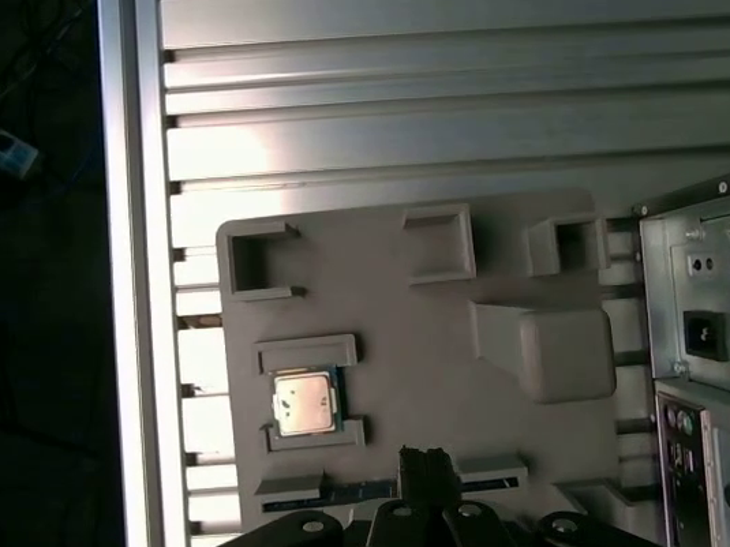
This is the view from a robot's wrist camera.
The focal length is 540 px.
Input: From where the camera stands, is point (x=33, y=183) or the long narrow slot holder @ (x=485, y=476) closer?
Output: The long narrow slot holder @ (x=485, y=476)
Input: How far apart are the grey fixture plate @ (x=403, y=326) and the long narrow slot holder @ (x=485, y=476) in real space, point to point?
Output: 91 millimeters
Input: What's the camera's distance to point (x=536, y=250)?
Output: 295 millimeters
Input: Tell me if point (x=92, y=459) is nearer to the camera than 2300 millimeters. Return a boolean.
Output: True
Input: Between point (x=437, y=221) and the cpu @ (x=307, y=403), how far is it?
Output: 122 millimeters
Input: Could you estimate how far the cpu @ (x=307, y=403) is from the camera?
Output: 298 millimeters
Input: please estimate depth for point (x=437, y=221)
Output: 295 millimeters
